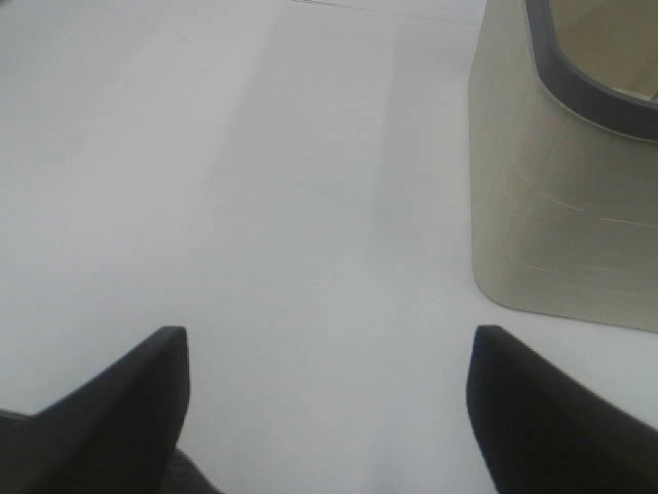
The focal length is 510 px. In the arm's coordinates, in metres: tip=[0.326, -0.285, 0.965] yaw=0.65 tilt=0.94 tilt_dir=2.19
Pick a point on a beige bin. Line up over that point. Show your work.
Beige bin: at (554, 205)
Going straight down, the gripper lands at: (300, 487)
Gap right in the image ≈ 0.141 m
Gap up in the image ≈ 0.136 m
Image right, in the arm's axes = (cos(yaw), sin(yaw)) = (cos(0.65), sin(0.65)) = (0.796, 0.605)
Image up, in the arm's axes = (-sin(yaw), cos(yaw)) = (-0.605, 0.796)
Move = gap right * image right + gap up * image up = 0.141 * (0.796, 0.605) + 0.136 * (-0.605, 0.796) = (0.030, 0.194) m
Target = tip + move = (0.326, -0.285) + (0.030, 0.194) = (0.356, -0.091) m
Length of the move = sqrt(0.030^2 + 0.194^2) = 0.196 m
Lined up before the move (within 0.02 m)? 0.196 >= 0.02, so no
